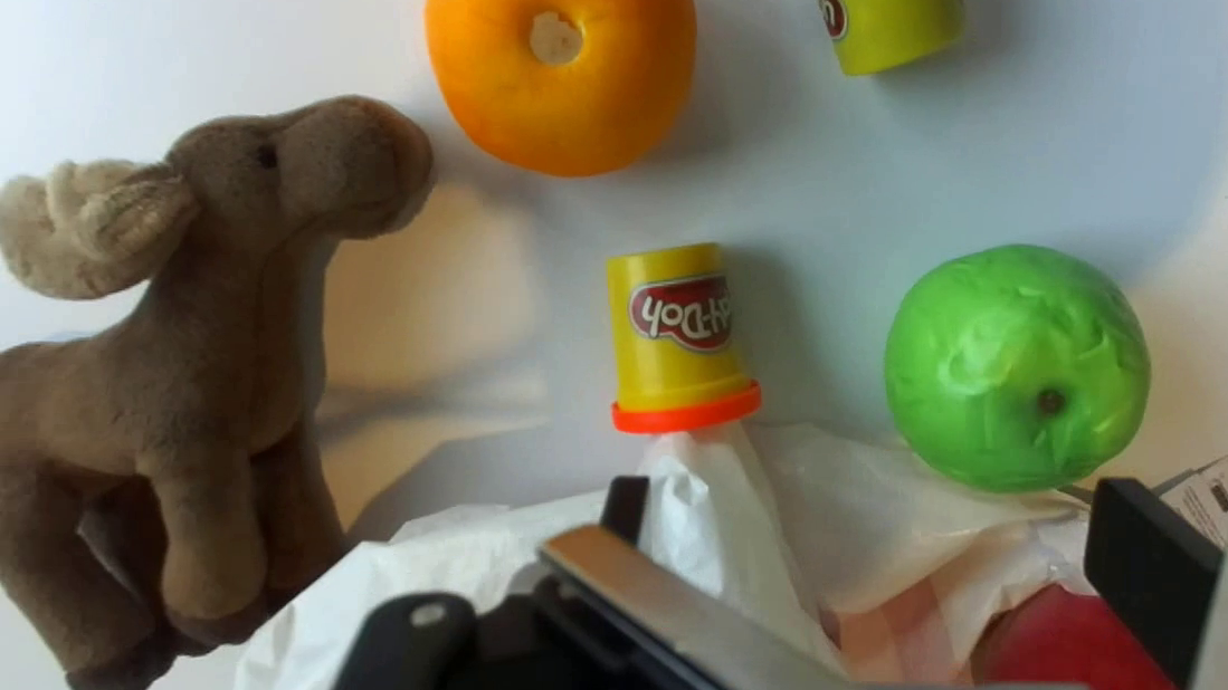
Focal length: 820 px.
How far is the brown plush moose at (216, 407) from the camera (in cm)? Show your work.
Physical size ≈ 17.5 cm
Endpoints: (216, 120), (216, 647)
Apparent size = 647 - 120 = 527 px
Distance from the camera = focal length × physical size / apparent size = 820 × 17.5 / 527 = 27.2 cm
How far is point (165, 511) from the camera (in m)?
0.264
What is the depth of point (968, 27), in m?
0.269
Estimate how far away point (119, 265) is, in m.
0.234
